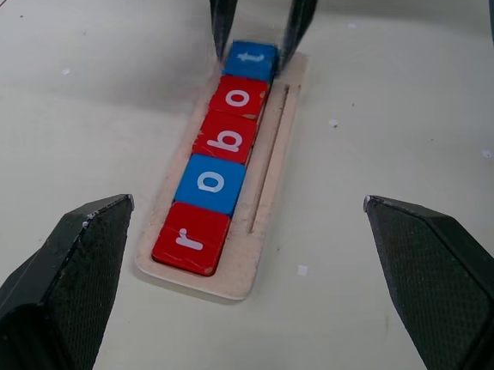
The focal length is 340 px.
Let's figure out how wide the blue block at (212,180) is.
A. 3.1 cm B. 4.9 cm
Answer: A
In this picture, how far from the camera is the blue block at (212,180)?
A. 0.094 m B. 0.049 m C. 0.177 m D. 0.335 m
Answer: C
